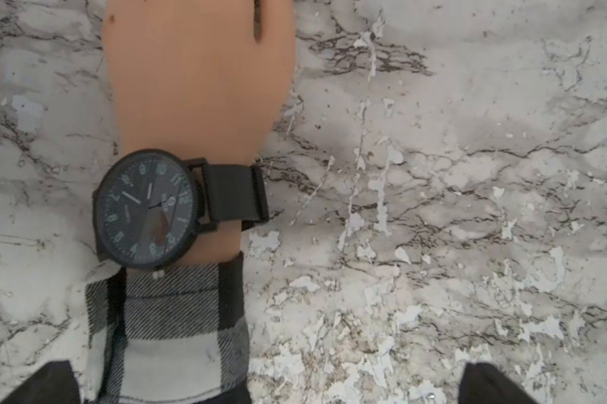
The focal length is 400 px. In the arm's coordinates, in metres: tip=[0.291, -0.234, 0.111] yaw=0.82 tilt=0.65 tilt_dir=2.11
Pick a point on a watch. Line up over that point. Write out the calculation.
Watch: pixel (156, 206)
Spot straight below the gripper: (231, 320)
Error right in the picture: about -0.028 m
Error up in the picture: about 0.039 m
Picture right, in the arm's axes = (cos(yaw), sin(yaw)) = (cos(0.82), sin(0.82)) = (0.682, 0.731)
Picture up, in the arm's axes = (-sin(yaw), cos(yaw)) = (-0.731, 0.682)
Move = error right * picture right + error up * picture up = -0.028 * (0.682, 0.731) + 0.039 * (-0.731, 0.682) = (-0.048, 0.006) m
Target = tip + move = (0.291, -0.234) + (-0.048, 0.006) = (0.243, -0.228) m
Distance to move = sqrt((-0.048)^2 + 0.006^2) = 0.048 m
Lined up before the move (within 0.02 m)? 0.048 >= 0.02, so no
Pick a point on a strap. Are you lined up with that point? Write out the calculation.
Strap: pixel (235, 183)
Spot straight below the gripper: (231, 320)
Error right in the picture: about 0.001 m
Error up in the picture: about 0.047 m
Picture right, in the arm's axes = (cos(yaw), sin(yaw)) = (cos(0.82), sin(0.82)) = (0.682, 0.731)
Picture up, in the arm's axes = (-sin(yaw), cos(yaw)) = (-0.731, 0.682)
Move = error right * picture right + error up * picture up = 0.001 * (0.682, 0.731) + 0.047 * (-0.731, 0.682) = (-0.034, 0.033) m
Target = tip + move = (0.291, -0.234) + (-0.034, 0.033) = (0.257, -0.201) m
Distance to move = sqrt((-0.034)^2 + 0.033^2) = 0.047 m
Lined up (within 0.02 m)? 0.047 >= 0.02, so no
